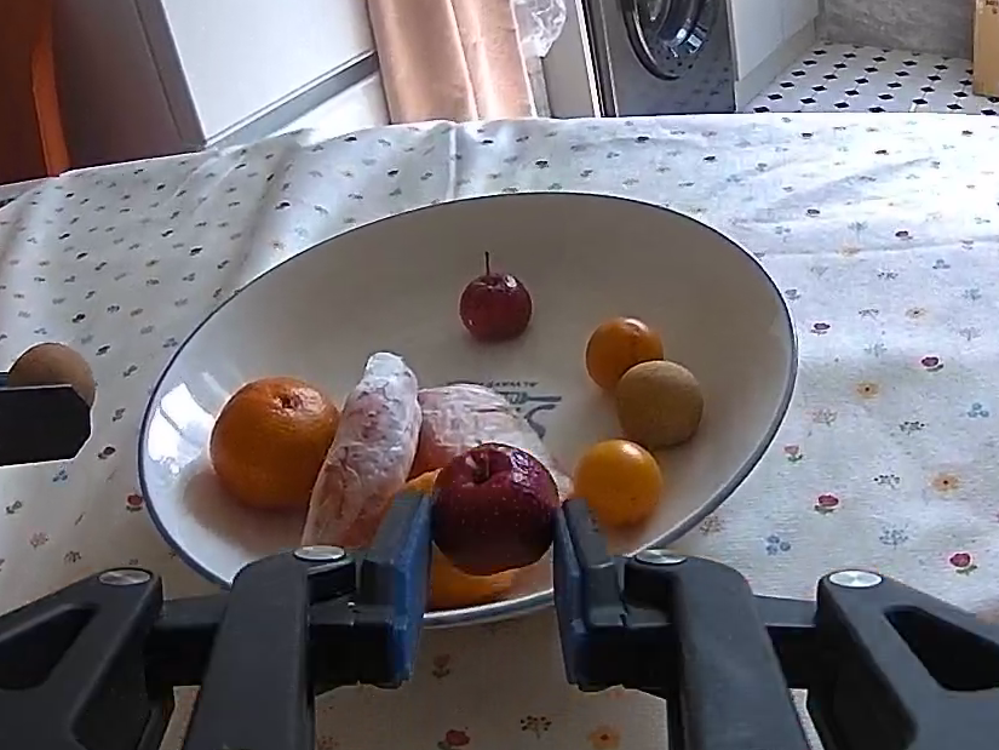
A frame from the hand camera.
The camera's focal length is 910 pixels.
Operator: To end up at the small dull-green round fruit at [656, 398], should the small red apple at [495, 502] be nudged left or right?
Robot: Right.
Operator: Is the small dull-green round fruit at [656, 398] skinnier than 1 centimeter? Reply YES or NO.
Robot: NO.
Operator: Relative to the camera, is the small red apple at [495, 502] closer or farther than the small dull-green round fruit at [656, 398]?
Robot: Closer.
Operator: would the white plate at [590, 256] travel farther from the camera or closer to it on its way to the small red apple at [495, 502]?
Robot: Closer.
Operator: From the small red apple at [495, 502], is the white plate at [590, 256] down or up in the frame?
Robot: Up.
